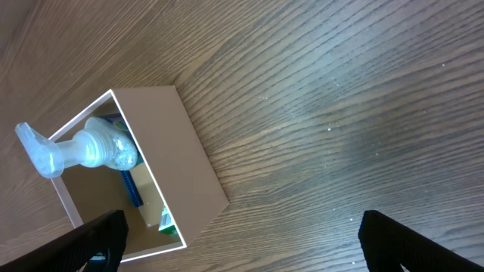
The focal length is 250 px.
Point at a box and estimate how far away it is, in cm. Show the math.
Pixel: (89, 187)
Endpoints: (64, 207), (200, 143)
Apparent size = sqrt((200 - 64)^2 + (207 - 143)^2) = 150 px
Physical size ≈ 21.5 cm
Distance = focal length * physical size / apparent size = 250 * 21.5 / 150 = 35.8 cm
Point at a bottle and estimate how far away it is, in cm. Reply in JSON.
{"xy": [100, 146], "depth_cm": 25.5}
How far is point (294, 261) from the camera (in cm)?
32.5
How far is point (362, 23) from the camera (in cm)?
24.0
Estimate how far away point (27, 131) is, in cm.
22.1
